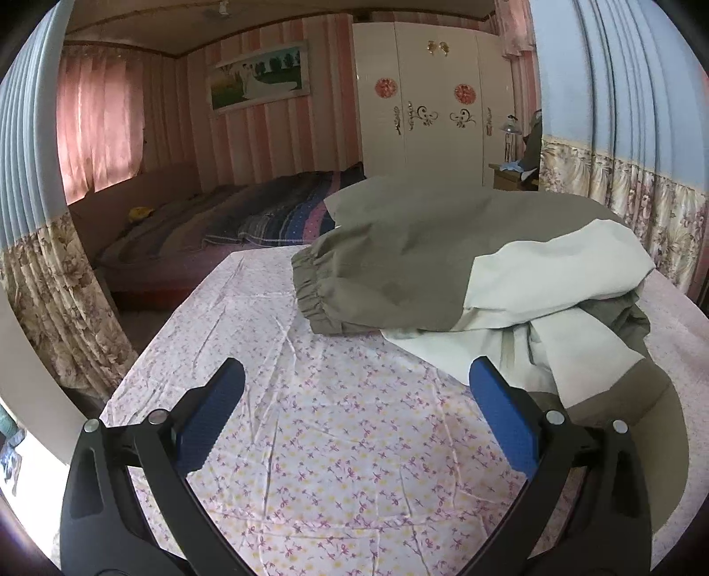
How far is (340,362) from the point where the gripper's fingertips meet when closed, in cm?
14.7

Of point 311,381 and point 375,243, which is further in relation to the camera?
point 375,243

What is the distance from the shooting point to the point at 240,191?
2391mm

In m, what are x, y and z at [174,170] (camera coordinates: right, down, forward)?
(-2.109, -1.323, 2.487)

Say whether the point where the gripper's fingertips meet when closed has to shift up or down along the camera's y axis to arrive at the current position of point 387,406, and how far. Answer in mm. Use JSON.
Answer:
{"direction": "down", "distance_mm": 71}

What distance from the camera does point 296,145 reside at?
2800 mm

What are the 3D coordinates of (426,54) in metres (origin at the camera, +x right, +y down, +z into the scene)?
(0.663, -2.132, 1.803)

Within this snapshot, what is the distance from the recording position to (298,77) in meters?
2.368

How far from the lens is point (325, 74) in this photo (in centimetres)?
235.7

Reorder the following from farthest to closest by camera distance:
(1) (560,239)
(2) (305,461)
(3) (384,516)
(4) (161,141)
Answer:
(4) (161,141)
(1) (560,239)
(2) (305,461)
(3) (384,516)

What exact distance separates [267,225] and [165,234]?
2.729 ft

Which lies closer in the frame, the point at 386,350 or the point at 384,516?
the point at 384,516

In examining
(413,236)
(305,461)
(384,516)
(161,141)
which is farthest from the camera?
(161,141)

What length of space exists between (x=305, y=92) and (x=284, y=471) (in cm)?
327.4

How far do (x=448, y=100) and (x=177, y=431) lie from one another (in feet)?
9.142

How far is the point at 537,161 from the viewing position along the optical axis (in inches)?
49.82

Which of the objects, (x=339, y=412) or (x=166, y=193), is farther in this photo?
(x=166, y=193)

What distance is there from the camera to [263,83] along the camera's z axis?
238.5 centimetres

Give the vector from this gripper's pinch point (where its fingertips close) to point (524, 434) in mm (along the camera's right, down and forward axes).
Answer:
(49, 9, -72)

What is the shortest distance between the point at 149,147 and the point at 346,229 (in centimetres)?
317.7

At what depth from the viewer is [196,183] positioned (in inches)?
113.86

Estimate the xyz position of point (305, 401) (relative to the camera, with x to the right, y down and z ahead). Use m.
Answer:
(-0.045, 0.106, 0.230)

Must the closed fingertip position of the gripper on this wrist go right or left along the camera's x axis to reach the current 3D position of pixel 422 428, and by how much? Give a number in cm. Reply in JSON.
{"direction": "right", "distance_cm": 5.5}

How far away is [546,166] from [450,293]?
55.0 cm

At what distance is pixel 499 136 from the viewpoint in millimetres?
2132

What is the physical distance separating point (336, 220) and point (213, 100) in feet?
11.335

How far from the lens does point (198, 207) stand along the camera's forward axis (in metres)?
2.026
